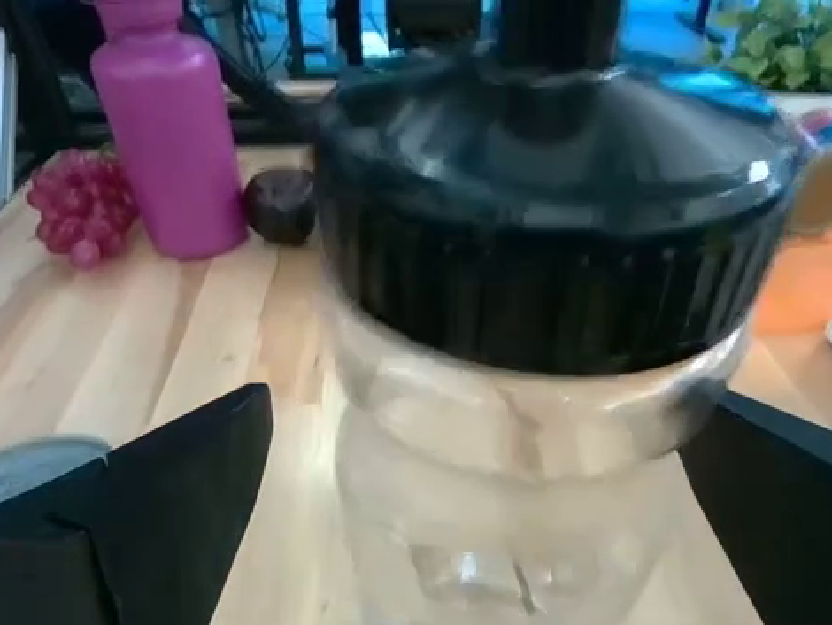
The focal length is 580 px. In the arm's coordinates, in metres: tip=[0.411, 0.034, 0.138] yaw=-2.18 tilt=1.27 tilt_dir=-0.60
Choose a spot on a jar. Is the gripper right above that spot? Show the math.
Jar: pixel (540, 266)
Where the gripper would land: (486, 410)
Gap right in the picture: about 0.003 m
Gap up in the picture: about -0.029 m (measured in the arm's xy plane; from this camera angle, the point appears above the landing spot)
Picture right, in the arm's axes = (cos(yaw), sin(yaw)) = (cos(-2.18), sin(-2.18)) = (-0.572, -0.820)
Picture up, in the arm's axes = (-sin(yaw), cos(yaw)) = (0.820, -0.572)
Move = gap right * picture right + gap up * picture up = 0.003 * (-0.572, -0.820) + (-0.029) * (0.820, -0.572) = (-0.025, 0.014) m
New position = tip + move = (0.411, 0.034) + (-0.025, 0.014) = (0.386, 0.048) m
Length of the move = sqrt((-0.025)^2 + 0.014^2) = 0.029 m
Lined up (within 0.02 m)? 0.029 >= 0.02, so no
